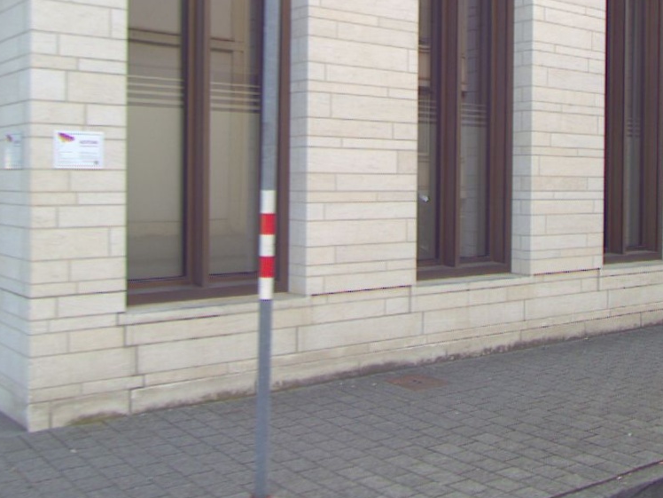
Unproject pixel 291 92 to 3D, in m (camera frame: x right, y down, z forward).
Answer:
(-0.29, -1.07, 6.16)

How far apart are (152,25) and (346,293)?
616 cm

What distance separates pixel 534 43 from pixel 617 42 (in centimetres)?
160

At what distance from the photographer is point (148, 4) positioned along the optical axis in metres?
11.1

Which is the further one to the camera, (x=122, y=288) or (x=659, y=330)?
(x=659, y=330)

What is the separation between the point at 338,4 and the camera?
6.15 meters

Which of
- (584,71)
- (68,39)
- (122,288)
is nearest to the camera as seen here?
(68,39)

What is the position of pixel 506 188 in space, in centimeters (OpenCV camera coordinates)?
(156, -52, 770)

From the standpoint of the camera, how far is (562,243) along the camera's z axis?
7.90 m

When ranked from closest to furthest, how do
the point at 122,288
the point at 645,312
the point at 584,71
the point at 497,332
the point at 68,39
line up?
the point at 68,39 < the point at 122,288 < the point at 497,332 < the point at 584,71 < the point at 645,312

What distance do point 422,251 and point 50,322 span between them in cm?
329

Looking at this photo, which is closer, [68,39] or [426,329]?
[68,39]

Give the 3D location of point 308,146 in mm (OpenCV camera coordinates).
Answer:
(-165, -693, 6124)

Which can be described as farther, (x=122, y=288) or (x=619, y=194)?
(x=619, y=194)

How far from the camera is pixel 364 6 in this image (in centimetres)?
632

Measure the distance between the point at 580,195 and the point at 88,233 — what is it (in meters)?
4.74

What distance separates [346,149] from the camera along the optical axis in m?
6.34

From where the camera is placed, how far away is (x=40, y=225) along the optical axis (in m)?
4.98

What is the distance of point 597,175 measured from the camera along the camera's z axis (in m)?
8.61

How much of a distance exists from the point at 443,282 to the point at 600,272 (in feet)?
6.75

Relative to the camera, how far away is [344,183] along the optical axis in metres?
6.33

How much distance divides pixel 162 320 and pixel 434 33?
344 cm

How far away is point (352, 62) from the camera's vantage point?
629 centimetres
